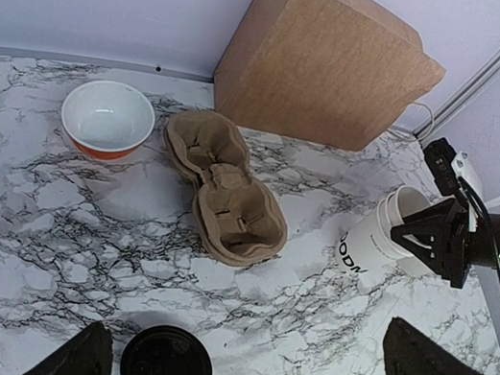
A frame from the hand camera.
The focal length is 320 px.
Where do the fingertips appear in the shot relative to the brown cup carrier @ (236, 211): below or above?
The fingertips appear below the brown cup carrier @ (236, 211) in the shot.

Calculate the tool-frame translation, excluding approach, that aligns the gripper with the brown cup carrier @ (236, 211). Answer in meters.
It's 0.011 m left and 0.130 m down.

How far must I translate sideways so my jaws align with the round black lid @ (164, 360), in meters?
0.080 m left or so.

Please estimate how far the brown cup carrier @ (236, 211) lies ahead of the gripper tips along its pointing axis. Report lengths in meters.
Around 0.296 m forward.

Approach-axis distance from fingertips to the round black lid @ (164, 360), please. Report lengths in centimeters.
Looks like 11.6 cm.

